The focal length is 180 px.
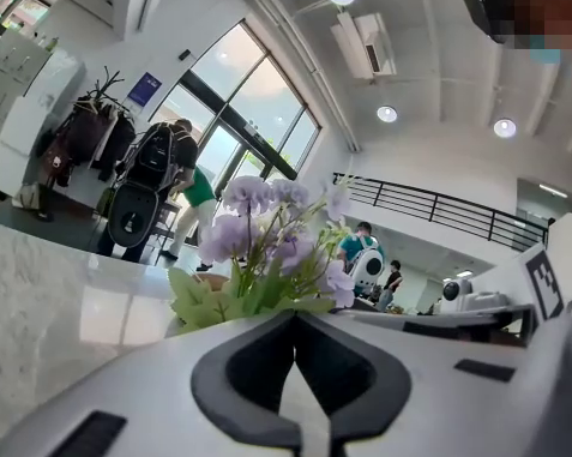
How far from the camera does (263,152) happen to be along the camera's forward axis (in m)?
3.794

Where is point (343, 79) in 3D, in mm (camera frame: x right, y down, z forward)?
(1620, -4225, 4101)

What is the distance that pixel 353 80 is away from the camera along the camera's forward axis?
4.007 m

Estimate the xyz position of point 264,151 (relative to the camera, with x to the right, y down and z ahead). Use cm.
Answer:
(-48.4, -170.0, 380.0)

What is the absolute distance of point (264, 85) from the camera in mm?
3303

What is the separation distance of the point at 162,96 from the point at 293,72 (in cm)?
290.7

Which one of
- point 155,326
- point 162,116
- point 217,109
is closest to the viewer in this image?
point 155,326

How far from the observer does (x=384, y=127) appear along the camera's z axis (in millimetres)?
4848

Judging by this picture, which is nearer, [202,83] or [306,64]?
[202,83]

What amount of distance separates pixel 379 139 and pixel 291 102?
9.688 ft

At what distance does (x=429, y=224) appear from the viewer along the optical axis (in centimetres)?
364.8

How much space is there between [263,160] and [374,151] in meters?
3.471

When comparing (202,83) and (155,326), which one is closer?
(155,326)

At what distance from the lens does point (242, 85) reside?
2.978m

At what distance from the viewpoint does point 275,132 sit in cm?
391.8

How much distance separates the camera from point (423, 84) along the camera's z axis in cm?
309.5

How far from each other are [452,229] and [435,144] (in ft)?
8.053

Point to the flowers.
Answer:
(268, 230)
